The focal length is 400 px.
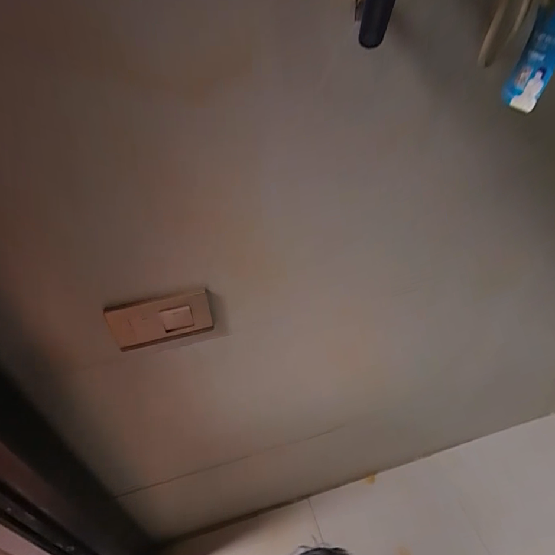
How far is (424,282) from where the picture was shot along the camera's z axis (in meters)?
0.726

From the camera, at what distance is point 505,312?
0.767 metres

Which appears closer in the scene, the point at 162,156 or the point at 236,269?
the point at 162,156

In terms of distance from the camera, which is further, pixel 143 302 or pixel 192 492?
pixel 192 492

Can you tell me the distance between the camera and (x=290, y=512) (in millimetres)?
1071

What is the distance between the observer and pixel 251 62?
24.5cm

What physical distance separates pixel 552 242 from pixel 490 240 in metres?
0.100

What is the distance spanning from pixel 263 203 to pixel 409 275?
330 millimetres

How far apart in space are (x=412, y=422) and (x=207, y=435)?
483 mm

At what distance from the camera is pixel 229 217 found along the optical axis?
53.8 cm

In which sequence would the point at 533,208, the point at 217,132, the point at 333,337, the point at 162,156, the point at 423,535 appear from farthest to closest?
the point at 423,535
the point at 333,337
the point at 533,208
the point at 162,156
the point at 217,132

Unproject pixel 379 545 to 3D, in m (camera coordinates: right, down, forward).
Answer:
(0.277, 0.727, 1.040)

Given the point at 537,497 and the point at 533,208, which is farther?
the point at 537,497

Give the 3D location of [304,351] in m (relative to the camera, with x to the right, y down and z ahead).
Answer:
(0.053, 0.147, 0.788)

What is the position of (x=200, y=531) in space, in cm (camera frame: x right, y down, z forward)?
(-20.6, 67.5, 103.6)

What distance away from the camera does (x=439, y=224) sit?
650mm

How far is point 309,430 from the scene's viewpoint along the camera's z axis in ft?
2.795

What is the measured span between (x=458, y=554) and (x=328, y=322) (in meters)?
0.797

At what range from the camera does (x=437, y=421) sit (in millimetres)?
983

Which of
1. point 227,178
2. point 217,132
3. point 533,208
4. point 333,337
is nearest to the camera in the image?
point 217,132

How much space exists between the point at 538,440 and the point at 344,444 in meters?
0.727

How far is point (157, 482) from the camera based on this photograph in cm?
78.3

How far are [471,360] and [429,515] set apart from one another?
0.558 m
